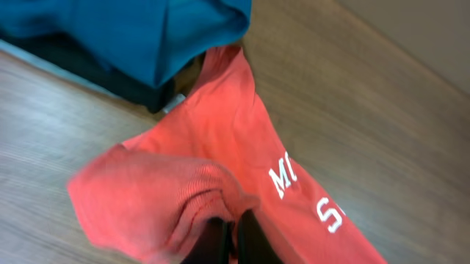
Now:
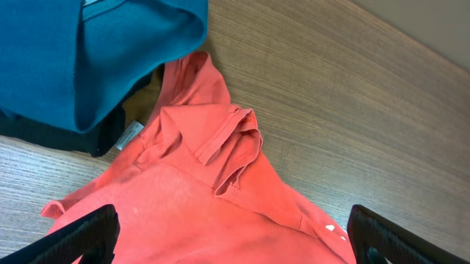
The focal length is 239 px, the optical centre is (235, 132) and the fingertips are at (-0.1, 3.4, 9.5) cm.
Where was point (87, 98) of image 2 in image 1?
[161, 62]
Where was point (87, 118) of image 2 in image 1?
[158, 77]
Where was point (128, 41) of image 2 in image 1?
[192, 26]
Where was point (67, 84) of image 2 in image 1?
[153, 47]
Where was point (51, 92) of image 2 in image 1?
[143, 51]
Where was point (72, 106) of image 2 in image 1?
[153, 64]
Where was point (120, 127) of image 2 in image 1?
[171, 93]
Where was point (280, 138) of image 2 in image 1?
[290, 122]
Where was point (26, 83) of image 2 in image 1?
[127, 44]
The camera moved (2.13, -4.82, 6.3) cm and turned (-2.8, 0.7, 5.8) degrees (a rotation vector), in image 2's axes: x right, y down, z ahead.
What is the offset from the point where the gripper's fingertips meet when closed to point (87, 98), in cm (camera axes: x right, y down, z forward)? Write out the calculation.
Same point in image 1: (161, 62)
Lens distortion: small
With the camera's turn undone = (161, 62) rotated by (2.8, -0.7, -5.8) degrees = (149, 57)
Shift in x = 149 - 87 = 62 px
Pixels from centre = 149 - 235 = -86 px
Depth = (focal length * move right - pixels from centre * move ahead) / shift = (239 * 2.13 - (-86) * 6.3) / 62 = (509.07 - (-541.8)) / 62 = 1050.87 / 62 = 16.9 cm
Right of the camera = (x - centre x) * depth / focal length = (87 - 235) * 16.9 / 239 = -10.5 cm
Down from the camera = (y - centre y) * depth / focal length = (98 - 132) * 16.9 / 239 = -2.4 cm
From the fingertips = (right, down, depth) - fingertips = (-10.5, -2.4, 16.9) - (-0.1, 3.4, 9.5) = (-10.4, -5.8, 7.4) cm
Is that point where the fingertips would close? no
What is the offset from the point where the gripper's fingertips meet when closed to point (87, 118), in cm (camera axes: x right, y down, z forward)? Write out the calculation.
Same point in image 1: (158, 77)
Lens distortion: small
With the camera's turn undone = (158, 77) rotated by (2.8, -0.7, -5.8) degrees = (148, 73)
Shift in x = 148 - 87 = 61 px
Pixels from centre = 148 - 235 = -87 px
Depth = (focal length * move right - pixels from centre * move ahead) / shift = (239 * 2.13 - (-87) * 6.3) / 61 = (509.07 - (-548.1)) / 61 = 1057.17 / 61 = 17.3 cm
Right of the camera = (x - centre x) * depth / focal length = (87 - 235) * 17.3 / 239 = -10.7 cm
Down from the camera = (y - centre y) * depth / focal length = (118 - 132) * 17.3 / 239 = -1.0 cm
From the fingertips = (right, down, depth) - fingertips = (-10.7, -1.0, 17.3) - (-0.1, 3.4, 9.5) = (-10.6, -4.4, 7.8) cm
Is that point where the fingertips would close? no
